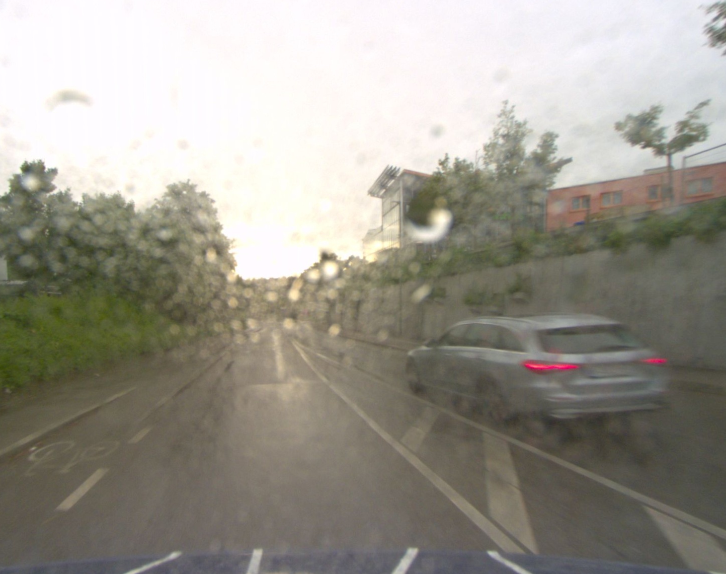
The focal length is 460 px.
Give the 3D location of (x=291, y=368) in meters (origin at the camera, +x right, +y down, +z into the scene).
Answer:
(-2.39, 2.59, 14.23)

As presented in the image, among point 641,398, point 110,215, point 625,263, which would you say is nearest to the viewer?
point 641,398

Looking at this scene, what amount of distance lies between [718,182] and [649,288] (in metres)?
31.6

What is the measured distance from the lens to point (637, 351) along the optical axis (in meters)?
5.13

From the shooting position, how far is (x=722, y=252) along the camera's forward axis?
35.4ft

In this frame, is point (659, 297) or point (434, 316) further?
point (434, 316)

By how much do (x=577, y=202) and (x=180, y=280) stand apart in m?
32.9

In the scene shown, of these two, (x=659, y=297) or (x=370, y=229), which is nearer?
(x=659, y=297)

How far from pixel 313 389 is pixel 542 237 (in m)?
10.9

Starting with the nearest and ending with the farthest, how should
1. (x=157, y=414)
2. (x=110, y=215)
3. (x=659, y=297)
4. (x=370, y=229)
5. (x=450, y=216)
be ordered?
(x=157, y=414) → (x=659, y=297) → (x=110, y=215) → (x=450, y=216) → (x=370, y=229)

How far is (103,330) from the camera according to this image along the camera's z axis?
1385 centimetres

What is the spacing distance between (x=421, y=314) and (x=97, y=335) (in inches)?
684

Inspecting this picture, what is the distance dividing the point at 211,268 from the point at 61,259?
14.3 m

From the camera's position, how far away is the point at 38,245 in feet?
57.7

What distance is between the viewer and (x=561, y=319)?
1481cm

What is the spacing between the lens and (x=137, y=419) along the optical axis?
22.5 feet

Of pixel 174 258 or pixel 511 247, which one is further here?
pixel 174 258

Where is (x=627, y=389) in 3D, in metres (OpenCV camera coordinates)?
(2.27, 0.95, 4.74)

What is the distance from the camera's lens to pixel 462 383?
24.1 ft

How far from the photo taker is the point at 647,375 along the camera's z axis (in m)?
4.90

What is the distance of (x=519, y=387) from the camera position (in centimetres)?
594

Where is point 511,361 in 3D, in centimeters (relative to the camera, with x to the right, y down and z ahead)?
(175, 96, 630)

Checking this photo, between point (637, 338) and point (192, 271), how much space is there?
31.8 meters
